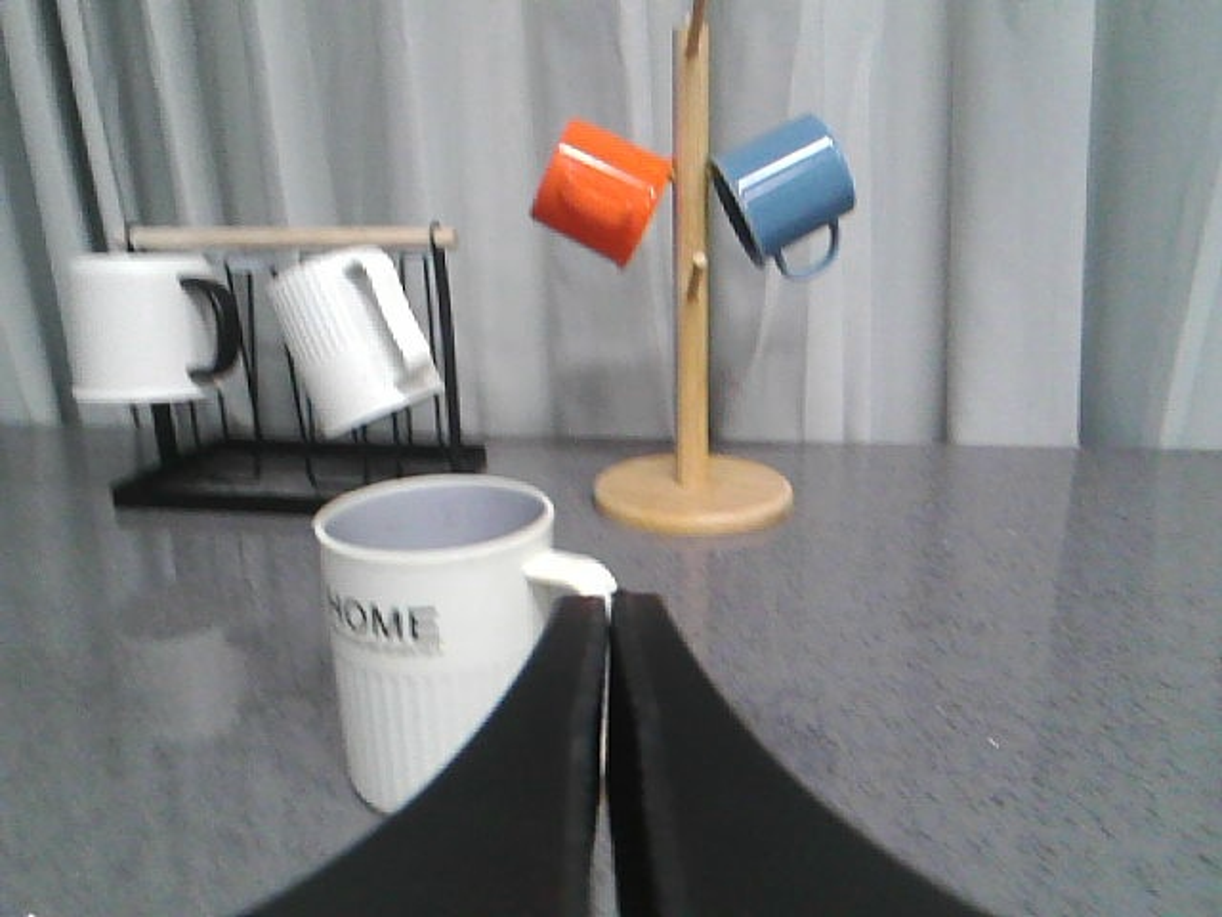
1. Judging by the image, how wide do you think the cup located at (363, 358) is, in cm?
7.6 cm wide.
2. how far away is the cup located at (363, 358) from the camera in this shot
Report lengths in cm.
Looks like 57.6 cm.
